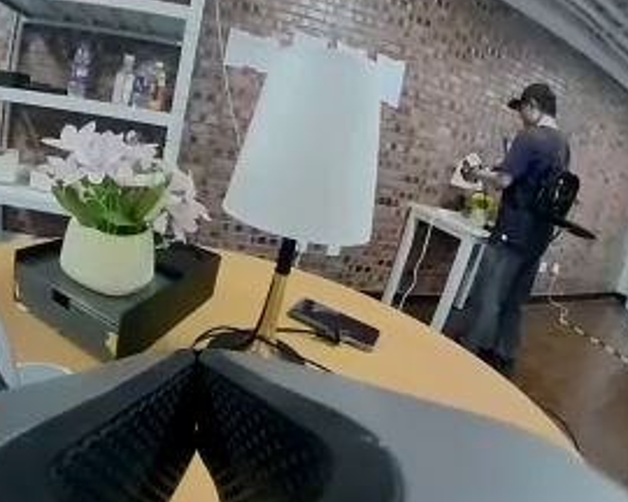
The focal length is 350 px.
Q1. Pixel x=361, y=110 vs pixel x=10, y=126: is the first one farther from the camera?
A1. no

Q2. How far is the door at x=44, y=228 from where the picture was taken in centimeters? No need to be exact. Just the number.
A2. no door visible

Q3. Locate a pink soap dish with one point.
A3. pink soap dish not found

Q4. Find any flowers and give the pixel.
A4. x=115, y=173

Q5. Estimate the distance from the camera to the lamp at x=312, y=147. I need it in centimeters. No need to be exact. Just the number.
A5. 29

